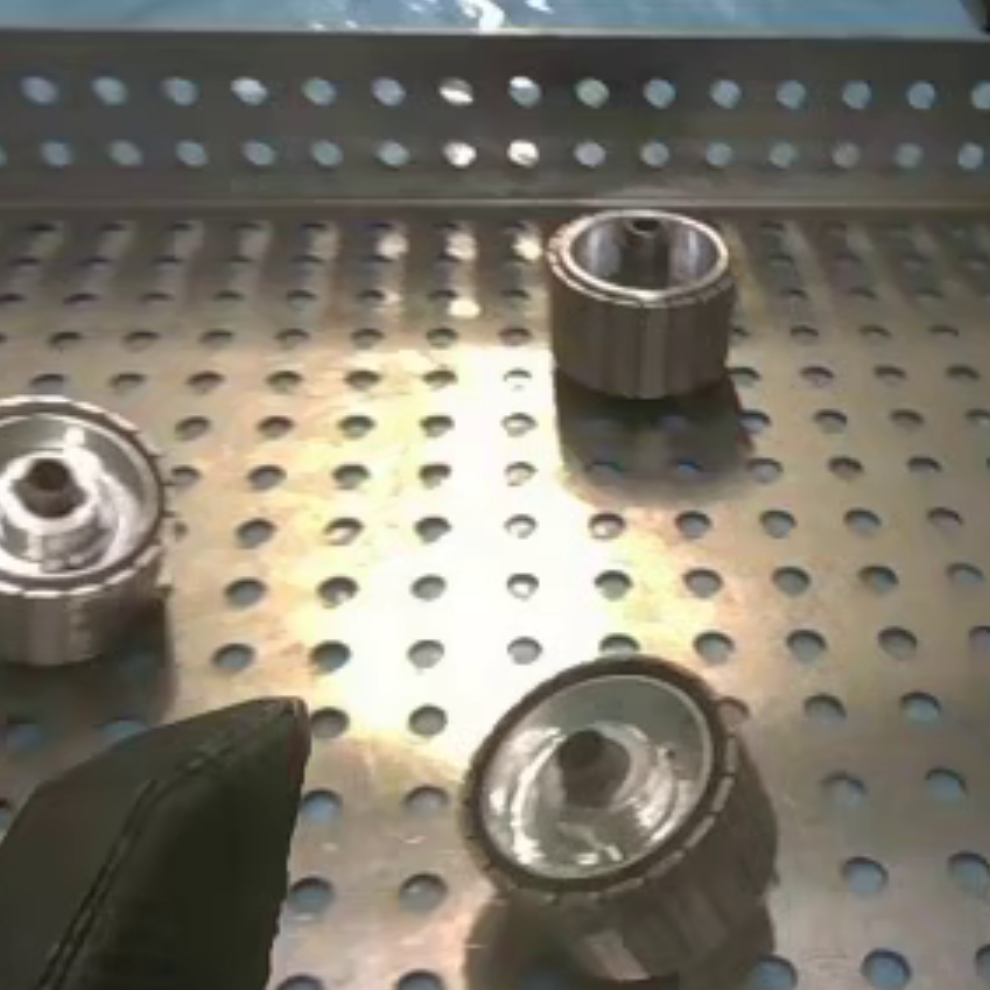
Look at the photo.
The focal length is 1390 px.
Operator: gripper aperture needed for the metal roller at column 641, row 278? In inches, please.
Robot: Around 1.4 in
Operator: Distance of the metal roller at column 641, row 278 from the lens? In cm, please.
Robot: Around 27.1 cm
